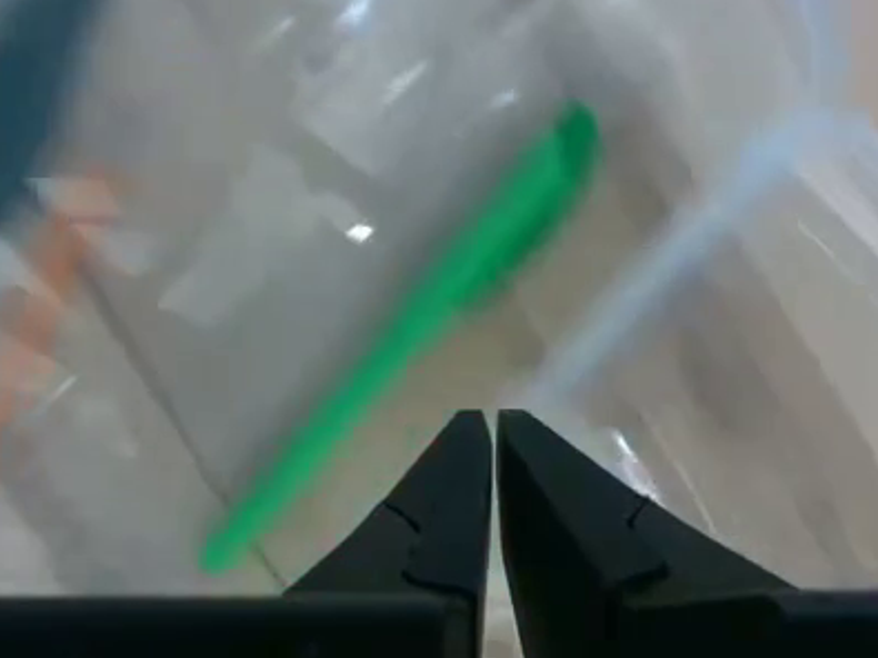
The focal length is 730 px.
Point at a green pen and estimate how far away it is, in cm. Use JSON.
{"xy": [534, 198], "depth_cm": 17.0}
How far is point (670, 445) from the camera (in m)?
0.183
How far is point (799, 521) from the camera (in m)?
0.186
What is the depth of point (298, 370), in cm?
17.4
